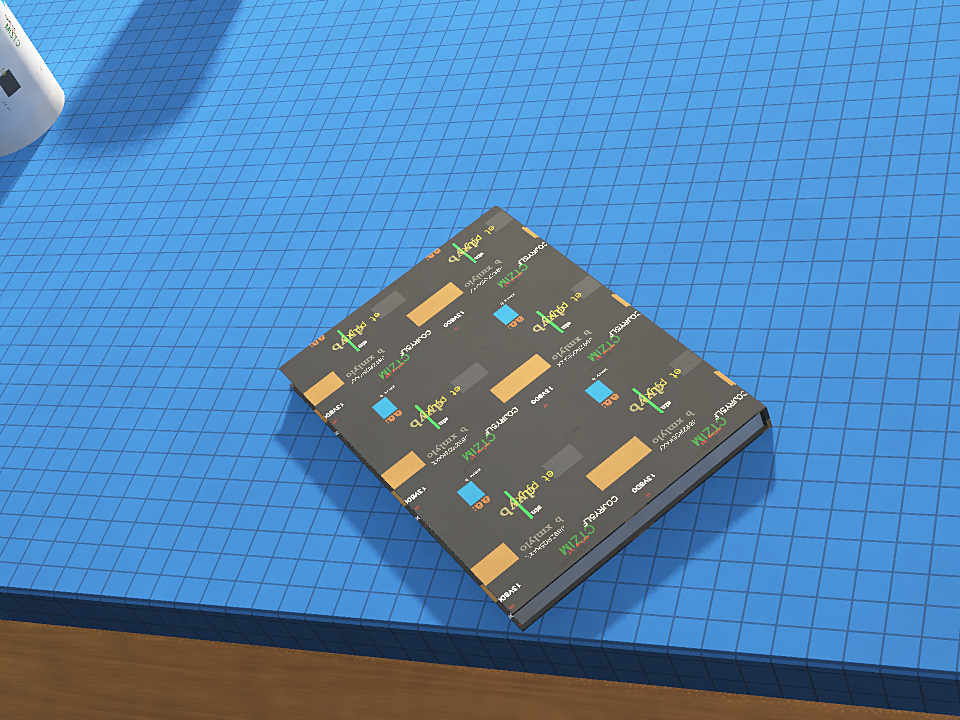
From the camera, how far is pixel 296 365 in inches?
27.55

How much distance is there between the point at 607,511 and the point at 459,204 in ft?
0.71

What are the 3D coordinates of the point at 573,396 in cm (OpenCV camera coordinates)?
(3.8, 1.5, 63.6)

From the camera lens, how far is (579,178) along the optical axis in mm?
741

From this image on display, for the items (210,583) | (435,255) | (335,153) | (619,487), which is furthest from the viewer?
(335,153)

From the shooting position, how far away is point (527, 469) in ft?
2.03

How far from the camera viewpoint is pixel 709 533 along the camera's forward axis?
0.59 metres

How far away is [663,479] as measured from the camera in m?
0.59

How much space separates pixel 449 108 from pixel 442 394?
20.7 cm

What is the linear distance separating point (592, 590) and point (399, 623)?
0.254 ft

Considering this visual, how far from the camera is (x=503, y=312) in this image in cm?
68.0

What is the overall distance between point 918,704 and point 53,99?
2.012 feet

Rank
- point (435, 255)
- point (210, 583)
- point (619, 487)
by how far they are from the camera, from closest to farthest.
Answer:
point (619, 487) < point (210, 583) < point (435, 255)

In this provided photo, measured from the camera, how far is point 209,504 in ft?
2.23

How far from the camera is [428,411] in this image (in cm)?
65.6

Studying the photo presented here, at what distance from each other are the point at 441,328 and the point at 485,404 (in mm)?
53

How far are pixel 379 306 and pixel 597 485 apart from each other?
0.513ft

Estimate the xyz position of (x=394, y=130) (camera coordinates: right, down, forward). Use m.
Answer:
(-0.044, -0.119, 0.811)

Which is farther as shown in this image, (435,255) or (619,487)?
(435,255)

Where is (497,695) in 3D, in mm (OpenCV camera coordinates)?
(16, 298, 1389)

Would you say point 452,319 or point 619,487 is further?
point 452,319

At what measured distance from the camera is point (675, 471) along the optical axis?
1.954 ft
